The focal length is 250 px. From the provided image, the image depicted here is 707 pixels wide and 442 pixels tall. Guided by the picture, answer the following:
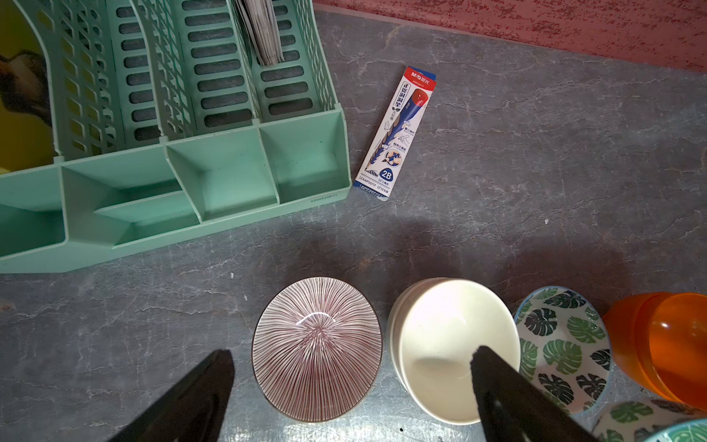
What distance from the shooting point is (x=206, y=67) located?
1.074ft

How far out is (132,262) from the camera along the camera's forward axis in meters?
0.28

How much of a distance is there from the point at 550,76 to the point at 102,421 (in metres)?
0.72

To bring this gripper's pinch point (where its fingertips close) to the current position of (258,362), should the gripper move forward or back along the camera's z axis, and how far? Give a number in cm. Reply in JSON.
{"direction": "forward", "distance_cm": 11.7}

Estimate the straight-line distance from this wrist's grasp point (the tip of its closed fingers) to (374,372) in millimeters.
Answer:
150

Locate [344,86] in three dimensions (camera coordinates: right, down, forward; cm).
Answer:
(-1.0, -17.5, 35.0)

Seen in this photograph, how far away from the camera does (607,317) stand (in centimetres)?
31.3

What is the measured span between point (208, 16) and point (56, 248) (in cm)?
31.8

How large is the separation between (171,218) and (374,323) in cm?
24.5

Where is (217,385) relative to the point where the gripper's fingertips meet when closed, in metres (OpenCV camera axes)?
(-0.046, 0.003, -0.010)

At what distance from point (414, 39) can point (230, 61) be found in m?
0.27

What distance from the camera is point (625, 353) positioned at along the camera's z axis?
28.3 cm

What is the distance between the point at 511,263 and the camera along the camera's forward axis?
0.34 metres

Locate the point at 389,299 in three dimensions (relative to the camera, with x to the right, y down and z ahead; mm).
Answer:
(47, 93, 305)

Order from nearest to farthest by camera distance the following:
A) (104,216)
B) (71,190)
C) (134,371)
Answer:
(71,190), (104,216), (134,371)

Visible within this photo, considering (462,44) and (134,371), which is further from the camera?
(462,44)

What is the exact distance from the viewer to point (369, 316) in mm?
234

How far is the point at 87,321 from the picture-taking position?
0.853 feet

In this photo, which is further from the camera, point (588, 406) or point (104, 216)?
point (588, 406)

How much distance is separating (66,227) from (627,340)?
1.833ft

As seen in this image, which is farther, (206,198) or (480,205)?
(480,205)

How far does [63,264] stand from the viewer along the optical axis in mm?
239

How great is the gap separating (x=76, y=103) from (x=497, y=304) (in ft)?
1.43

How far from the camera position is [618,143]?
0.40 m

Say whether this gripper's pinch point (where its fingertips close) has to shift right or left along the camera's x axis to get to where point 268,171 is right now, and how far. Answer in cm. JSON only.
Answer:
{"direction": "left", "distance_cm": 8.2}

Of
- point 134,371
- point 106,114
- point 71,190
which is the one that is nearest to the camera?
point 71,190

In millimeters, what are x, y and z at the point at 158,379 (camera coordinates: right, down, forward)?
(-201, 157, 259)
